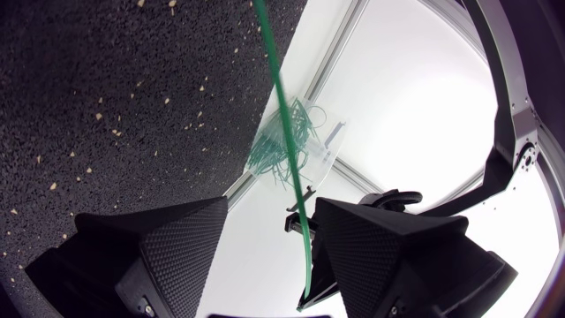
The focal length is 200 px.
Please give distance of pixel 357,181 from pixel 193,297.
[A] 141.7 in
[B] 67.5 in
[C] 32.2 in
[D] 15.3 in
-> C
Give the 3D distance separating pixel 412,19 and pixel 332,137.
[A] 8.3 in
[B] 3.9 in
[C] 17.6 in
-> C
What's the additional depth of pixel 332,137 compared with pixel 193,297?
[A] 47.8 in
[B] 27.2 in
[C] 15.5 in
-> C
